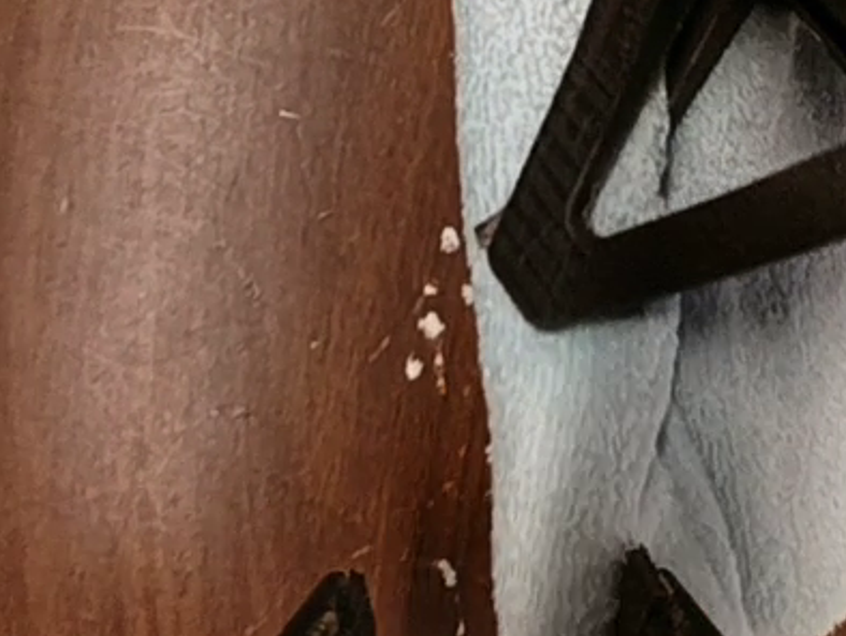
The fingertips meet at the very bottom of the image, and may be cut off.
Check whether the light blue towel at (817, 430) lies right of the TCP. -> yes
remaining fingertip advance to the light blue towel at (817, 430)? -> 0.03m
